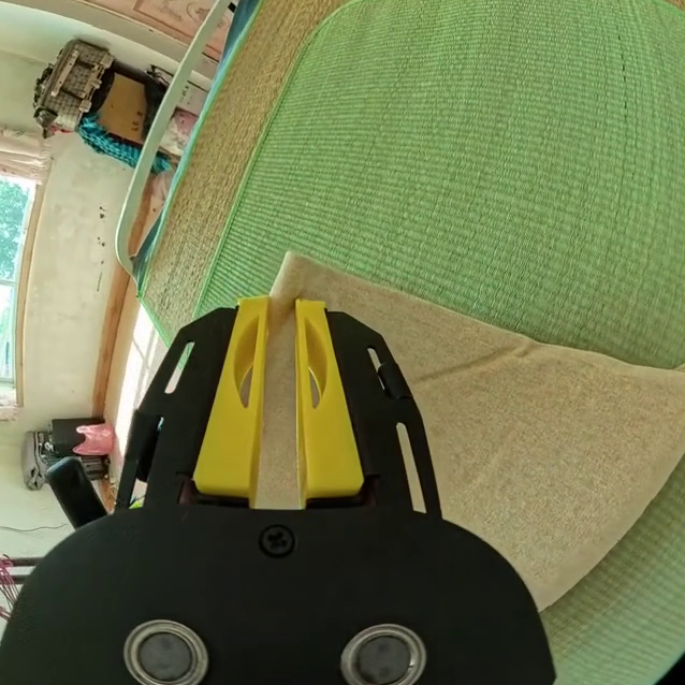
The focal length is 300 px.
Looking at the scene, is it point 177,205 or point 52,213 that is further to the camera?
point 52,213

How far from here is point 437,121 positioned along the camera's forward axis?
215mm

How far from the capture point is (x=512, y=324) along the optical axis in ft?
0.624

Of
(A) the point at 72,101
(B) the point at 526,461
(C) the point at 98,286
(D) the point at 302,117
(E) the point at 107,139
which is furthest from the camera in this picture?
(C) the point at 98,286

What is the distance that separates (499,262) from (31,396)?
340.3 centimetres

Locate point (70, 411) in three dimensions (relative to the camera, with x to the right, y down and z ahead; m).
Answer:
(-2.655, 0.788, 2.147)

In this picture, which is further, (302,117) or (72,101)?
(72,101)

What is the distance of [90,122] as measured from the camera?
0.949 metres

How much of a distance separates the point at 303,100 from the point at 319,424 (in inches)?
15.74

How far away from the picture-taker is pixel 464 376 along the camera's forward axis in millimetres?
198

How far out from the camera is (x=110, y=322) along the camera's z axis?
6.952 ft

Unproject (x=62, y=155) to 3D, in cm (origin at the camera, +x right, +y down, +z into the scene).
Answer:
(-187.9, -129.1, 119.3)

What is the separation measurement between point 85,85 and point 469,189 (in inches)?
72.46

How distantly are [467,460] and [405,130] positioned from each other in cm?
27.1

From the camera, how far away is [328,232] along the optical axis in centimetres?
27.9

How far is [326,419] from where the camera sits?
0.078 meters

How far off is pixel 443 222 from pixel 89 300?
2774mm

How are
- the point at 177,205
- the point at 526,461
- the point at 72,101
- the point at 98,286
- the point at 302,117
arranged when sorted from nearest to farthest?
the point at 526,461 < the point at 302,117 < the point at 177,205 < the point at 72,101 < the point at 98,286

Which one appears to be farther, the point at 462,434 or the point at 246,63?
the point at 246,63

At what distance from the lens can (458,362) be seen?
200mm

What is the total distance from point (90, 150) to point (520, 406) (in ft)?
8.453

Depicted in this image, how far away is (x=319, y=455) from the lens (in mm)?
69

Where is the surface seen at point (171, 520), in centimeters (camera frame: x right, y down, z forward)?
(-3.0, 3.5, 4.5)
